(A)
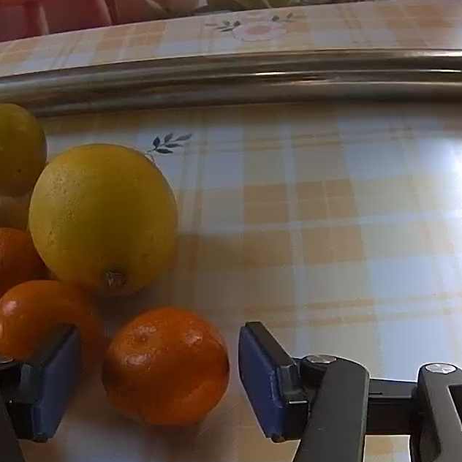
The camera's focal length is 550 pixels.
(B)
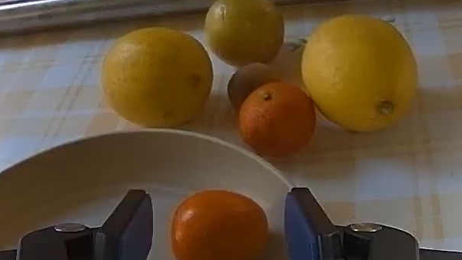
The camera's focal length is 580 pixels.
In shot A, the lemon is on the left.
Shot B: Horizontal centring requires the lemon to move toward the left.
